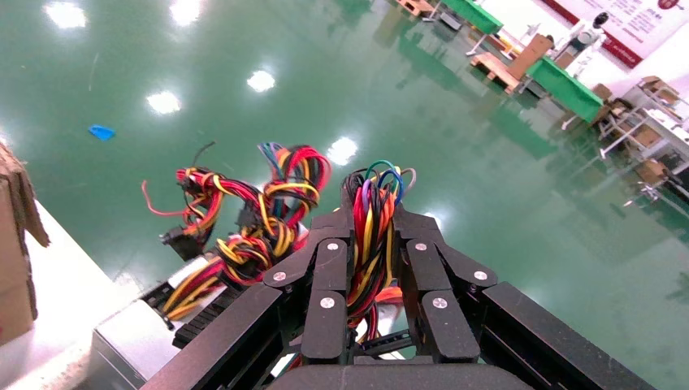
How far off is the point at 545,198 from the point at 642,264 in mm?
1241

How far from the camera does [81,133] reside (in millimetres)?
1325

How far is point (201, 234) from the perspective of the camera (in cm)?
32.6

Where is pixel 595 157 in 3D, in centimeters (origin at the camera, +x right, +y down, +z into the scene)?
(361.2, -60.6, 509.0)

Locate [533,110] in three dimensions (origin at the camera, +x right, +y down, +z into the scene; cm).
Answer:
(265.2, -125.2, 500.5)

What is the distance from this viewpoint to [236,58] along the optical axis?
2.15 m

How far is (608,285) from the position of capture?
2.78 metres

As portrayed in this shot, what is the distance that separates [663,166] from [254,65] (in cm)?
570.8

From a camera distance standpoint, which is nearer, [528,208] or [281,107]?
[281,107]

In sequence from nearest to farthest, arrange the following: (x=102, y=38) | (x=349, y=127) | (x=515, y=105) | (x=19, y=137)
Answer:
(x=19, y=137) → (x=102, y=38) → (x=349, y=127) → (x=515, y=105)

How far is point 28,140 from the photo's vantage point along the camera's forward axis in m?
1.21

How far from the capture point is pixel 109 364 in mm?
223

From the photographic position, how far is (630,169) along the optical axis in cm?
524.9

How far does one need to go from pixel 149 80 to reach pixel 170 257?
3.119 feet

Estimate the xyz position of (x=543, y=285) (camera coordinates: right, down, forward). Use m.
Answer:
(1.297, 0.569, 2.315)

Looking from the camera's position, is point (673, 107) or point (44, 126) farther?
point (673, 107)

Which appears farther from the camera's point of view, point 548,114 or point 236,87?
point 548,114

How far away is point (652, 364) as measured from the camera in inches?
93.49

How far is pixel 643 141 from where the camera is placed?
197.31 inches

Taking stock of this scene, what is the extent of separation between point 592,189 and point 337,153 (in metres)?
3.57

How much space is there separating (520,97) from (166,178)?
5.06 meters

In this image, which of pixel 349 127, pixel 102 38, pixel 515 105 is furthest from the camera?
pixel 515 105

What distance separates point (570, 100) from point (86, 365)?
19.071ft
